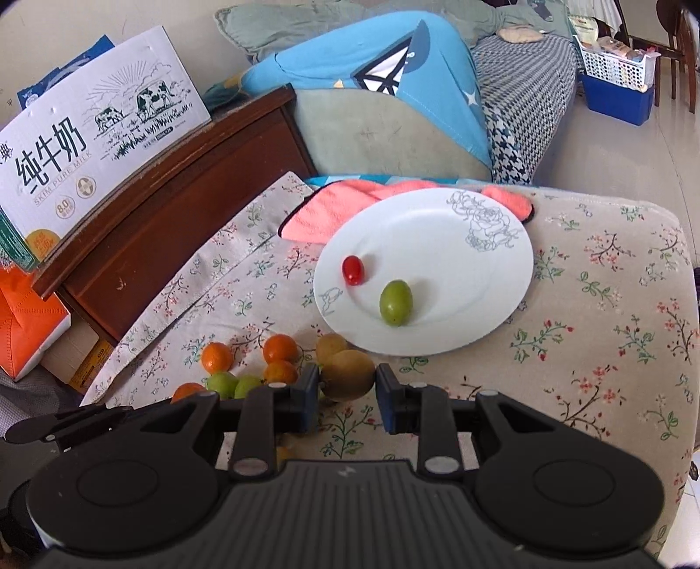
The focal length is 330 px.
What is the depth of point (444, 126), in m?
0.357
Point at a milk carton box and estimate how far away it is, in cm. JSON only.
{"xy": [96, 140], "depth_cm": 31.2}
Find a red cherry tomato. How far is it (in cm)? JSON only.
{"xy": [352, 270], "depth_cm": 29.6}
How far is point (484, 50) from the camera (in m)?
0.883
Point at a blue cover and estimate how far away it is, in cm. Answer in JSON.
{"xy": [372, 88], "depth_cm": 37.3}
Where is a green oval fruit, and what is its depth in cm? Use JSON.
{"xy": [396, 302], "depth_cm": 24.6}
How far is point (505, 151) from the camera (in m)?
0.425
